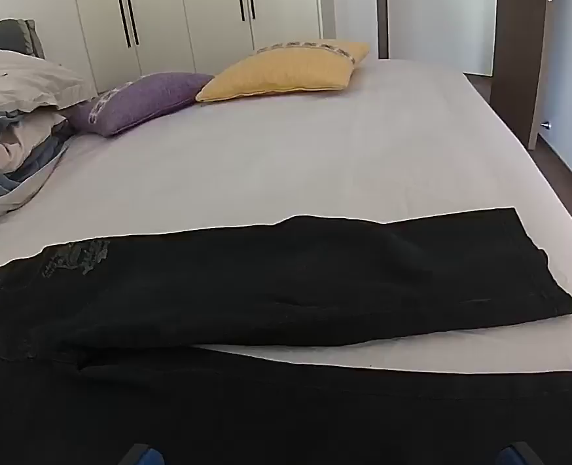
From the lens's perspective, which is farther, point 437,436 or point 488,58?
point 488,58

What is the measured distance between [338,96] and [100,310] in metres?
0.754

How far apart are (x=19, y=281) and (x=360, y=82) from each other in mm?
931

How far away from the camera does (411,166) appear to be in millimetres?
593

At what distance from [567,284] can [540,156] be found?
2048 millimetres

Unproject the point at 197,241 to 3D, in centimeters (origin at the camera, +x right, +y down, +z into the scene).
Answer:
(-10.9, 0.8, 49.3)

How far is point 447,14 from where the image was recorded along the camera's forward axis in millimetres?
2701

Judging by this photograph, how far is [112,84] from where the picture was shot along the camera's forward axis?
2.451 metres

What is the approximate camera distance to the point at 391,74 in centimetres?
111.5

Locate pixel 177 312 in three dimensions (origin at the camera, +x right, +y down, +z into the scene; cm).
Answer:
(-10.5, 7.3, 37.5)

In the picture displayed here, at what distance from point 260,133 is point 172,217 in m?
0.301

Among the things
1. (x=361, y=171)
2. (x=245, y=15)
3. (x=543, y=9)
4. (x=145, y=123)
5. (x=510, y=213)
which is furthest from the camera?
(x=245, y=15)

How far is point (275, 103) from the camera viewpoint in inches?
37.81

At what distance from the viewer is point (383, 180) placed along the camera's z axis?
565 millimetres

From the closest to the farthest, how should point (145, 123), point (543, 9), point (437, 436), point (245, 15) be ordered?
point (437, 436), point (145, 123), point (543, 9), point (245, 15)

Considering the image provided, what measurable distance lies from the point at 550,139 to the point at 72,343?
2.334 metres

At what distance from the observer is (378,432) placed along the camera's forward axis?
246 mm

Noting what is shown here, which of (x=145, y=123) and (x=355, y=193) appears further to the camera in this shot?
(x=145, y=123)

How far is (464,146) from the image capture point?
64.8 cm

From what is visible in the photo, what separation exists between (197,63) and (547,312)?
2.443 meters

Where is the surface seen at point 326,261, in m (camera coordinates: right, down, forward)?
(0.040, 0.029, 0.405)

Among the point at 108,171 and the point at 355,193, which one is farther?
the point at 108,171

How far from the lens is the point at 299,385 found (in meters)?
0.289
